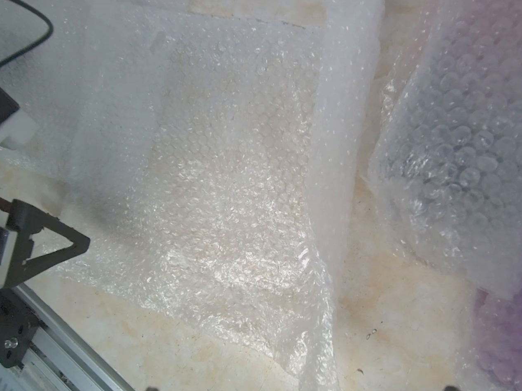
Fingertips to the bubble wrap at (481, 133), what's the distance? No need to be exact.
141 millimeters.

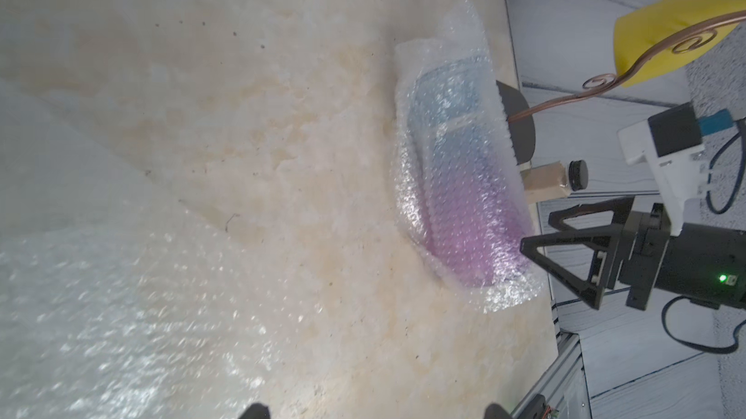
Fingertips to the bubble wrap at (461, 202), what's the distance? No need to be exact.
252 millimeters.

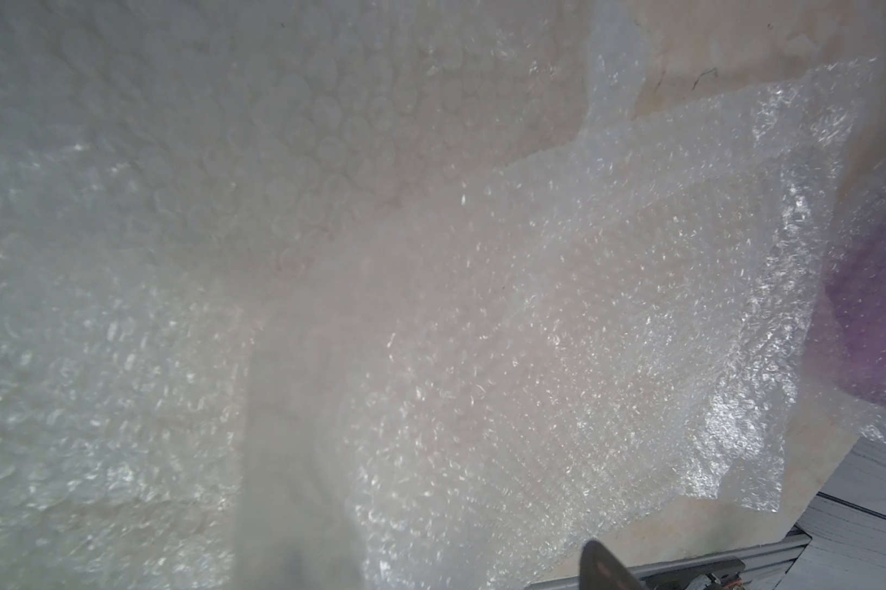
Fingertips to the bubble wrap at (344, 223), what's the distance? No need to be exact.
110 millimeters.

